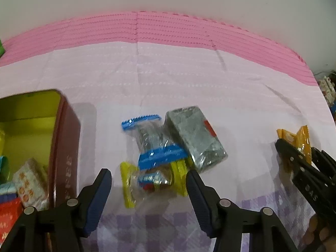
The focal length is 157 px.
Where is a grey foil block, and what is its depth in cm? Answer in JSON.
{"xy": [195, 137], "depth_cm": 13.2}
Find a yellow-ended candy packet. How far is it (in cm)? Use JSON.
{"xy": [154, 182], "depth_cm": 11.7}
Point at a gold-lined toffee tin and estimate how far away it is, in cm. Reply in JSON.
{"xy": [66, 142], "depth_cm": 11.9}
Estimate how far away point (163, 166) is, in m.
0.123
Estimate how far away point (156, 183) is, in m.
0.117
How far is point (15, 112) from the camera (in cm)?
13.7
